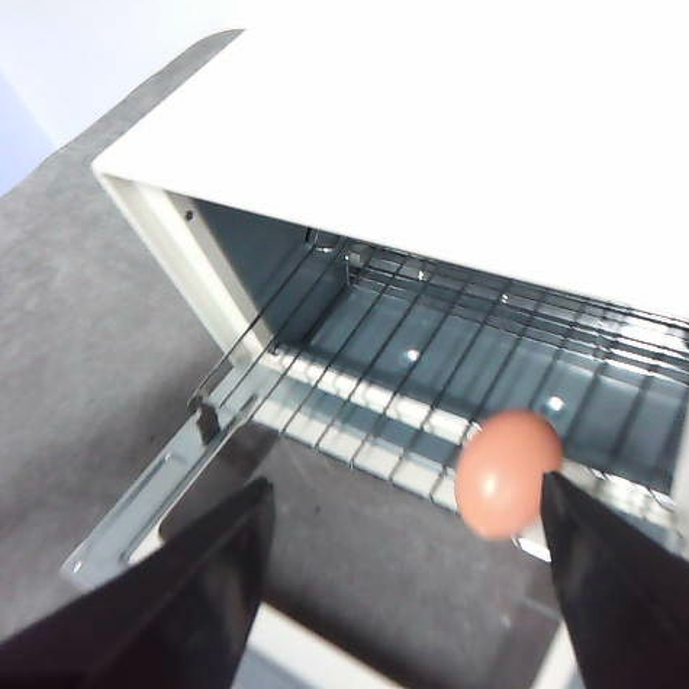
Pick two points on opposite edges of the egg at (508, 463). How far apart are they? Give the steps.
Actual span ≈ 6.1 cm
Opposite edges: (477, 533), (532, 412)
Span in the image = √((532 − 477)² + (533 − 412)²) = 133 px
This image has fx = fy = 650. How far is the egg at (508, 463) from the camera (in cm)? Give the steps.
Distance = focal length × actual span / span in the image = 650 × 6.1 / 133 = 29.8 cm
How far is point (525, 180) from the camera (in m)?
0.241
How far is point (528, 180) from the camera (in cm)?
24.1
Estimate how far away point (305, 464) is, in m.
0.429
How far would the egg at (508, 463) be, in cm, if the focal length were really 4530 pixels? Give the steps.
Distance = focal length × actual span / span in the image = 4530 × 6.1 / 133 = 207.8 cm
